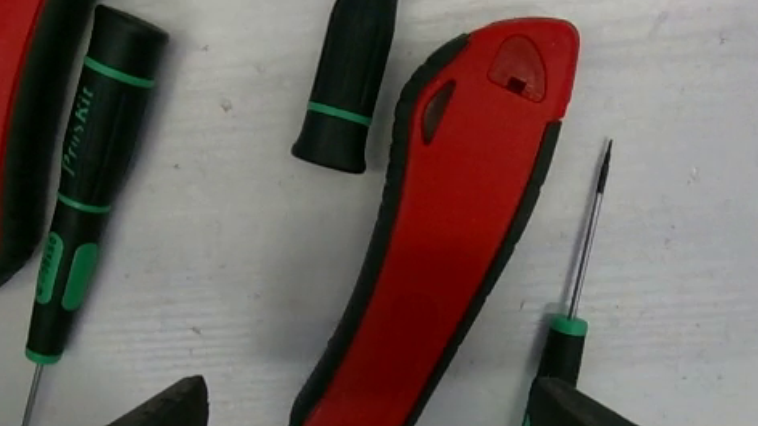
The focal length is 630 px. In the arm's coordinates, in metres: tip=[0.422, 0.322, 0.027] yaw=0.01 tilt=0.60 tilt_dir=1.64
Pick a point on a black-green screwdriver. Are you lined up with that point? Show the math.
Black-green screwdriver: pixel (129, 45)
Spot straight below the gripper: (368, 371)
Error right in the image ≈ -0.056 m
Error up in the image ≈ 0.082 m
Image right, in the arm's axes = (cos(yaw), sin(yaw)) = (cos(0.01), sin(0.01)) = (1.000, 0.010)
Image up, in the arm's axes = (-sin(yaw), cos(yaw)) = (-0.010, 1.000)
Move = error right * image right + error up * image up = -0.056 * (1.000, 0.010) + 0.082 * (-0.010, 1.000) = (-0.057, 0.081) m
New position = tip + move = (0.422, 0.322) + (-0.057, 0.081) = (0.365, 0.403) m
Distance to move = sqrt((-0.057)^2 + 0.081^2) = 0.099 m
Lined up (within 0.02 m)? 0.099 >= 0.02, so no
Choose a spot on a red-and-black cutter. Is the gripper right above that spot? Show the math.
Red-and-black cutter: pixel (479, 118)
Spot straight below the gripper: (368, 371)
Error right in the image ≈ 0.027 m
Error up in the image ≈ 0.065 m
Image right, in the arm's axes = (cos(yaw), sin(yaw)) = (cos(0.01), sin(0.01)) = (1.000, 0.010)
Image up, in the arm's axes = (-sin(yaw), cos(yaw)) = (-0.010, 1.000)
Move = error right * image right + error up * image up = 0.027 * (1.000, 0.010) + 0.065 * (-0.010, 1.000) = (0.026, 0.065) m
New position = tip + move = (0.422, 0.322) + (0.026, 0.065) = (0.448, 0.387) m
Distance to move = sqrt(0.026^2 + 0.065^2) = 0.070 m
Lined up (within 0.02 m)? 0.070 >= 0.02, so no
